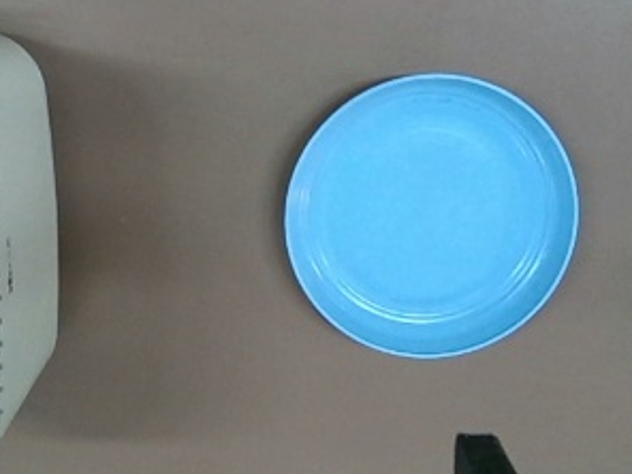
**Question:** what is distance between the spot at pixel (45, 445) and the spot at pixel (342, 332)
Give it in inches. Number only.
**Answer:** 9.4

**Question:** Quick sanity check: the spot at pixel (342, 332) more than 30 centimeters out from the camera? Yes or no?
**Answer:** Yes

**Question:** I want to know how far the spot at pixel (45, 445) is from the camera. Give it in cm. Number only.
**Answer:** 62.4

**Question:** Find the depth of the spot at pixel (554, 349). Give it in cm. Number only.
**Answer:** 62.7

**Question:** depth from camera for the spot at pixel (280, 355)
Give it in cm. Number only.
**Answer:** 61.5

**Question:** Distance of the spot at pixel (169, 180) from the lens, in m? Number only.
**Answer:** 0.572

